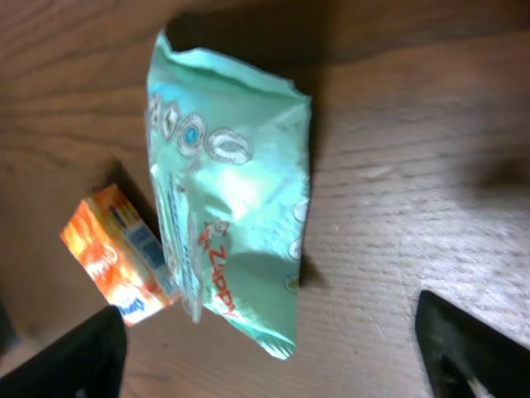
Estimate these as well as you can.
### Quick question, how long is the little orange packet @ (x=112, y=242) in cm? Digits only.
7.3

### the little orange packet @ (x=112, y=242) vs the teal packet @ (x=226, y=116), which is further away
little orange packet

